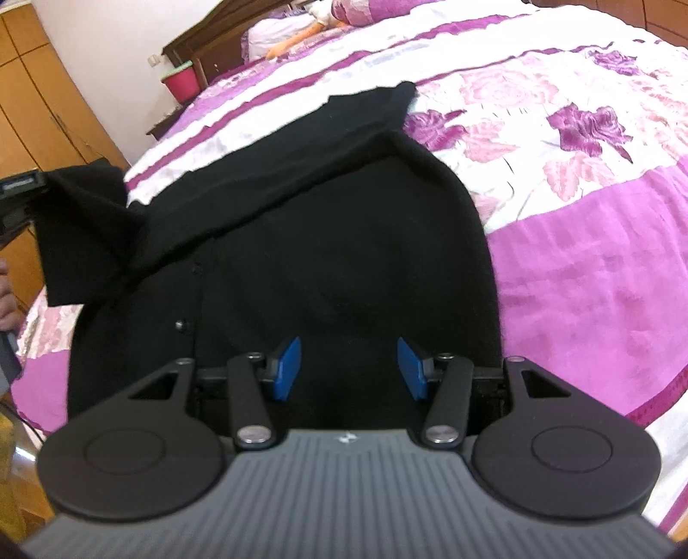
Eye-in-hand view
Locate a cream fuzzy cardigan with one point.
I can't answer that: there isn't a cream fuzzy cardigan in the photo.

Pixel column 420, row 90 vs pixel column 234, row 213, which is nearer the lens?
pixel column 234, row 213

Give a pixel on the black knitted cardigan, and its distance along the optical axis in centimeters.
column 344, row 258, 20.5cm

